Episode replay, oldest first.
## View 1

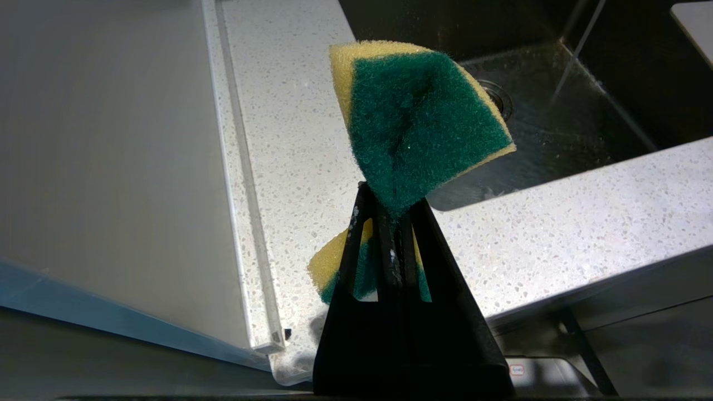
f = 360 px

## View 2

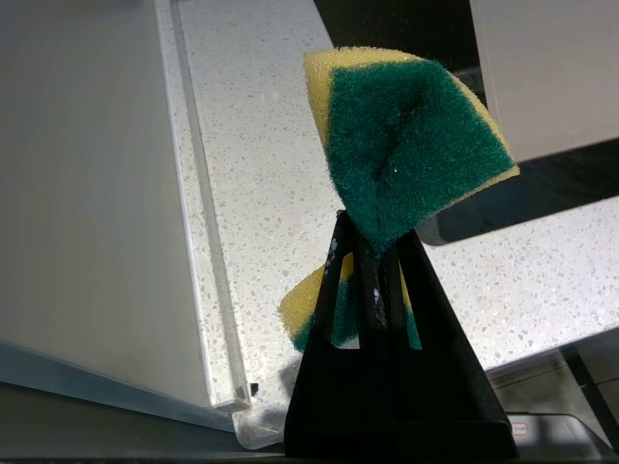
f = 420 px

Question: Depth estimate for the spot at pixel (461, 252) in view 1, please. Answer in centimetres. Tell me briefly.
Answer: That's 31.6 centimeters.

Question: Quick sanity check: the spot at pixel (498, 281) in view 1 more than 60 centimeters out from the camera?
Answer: Nope

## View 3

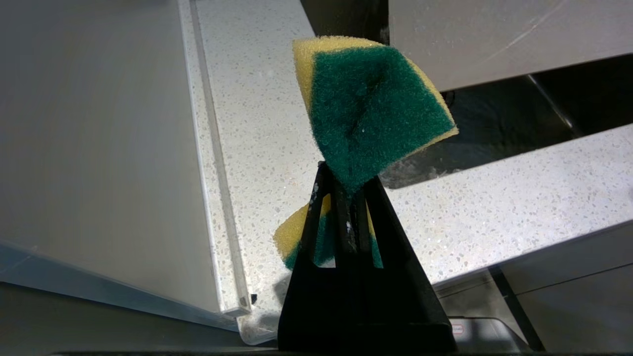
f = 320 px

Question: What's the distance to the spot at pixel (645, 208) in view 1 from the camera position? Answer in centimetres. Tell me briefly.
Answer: The spot at pixel (645, 208) in view 1 sits about 33.0 centimeters away.

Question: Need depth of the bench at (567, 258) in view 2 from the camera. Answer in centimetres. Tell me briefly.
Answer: It's about 31.4 centimeters away.

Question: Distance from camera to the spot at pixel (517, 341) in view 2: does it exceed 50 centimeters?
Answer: Nope

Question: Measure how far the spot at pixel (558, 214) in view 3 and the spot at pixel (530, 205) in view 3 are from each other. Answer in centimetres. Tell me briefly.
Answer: 2.6 centimeters or so.

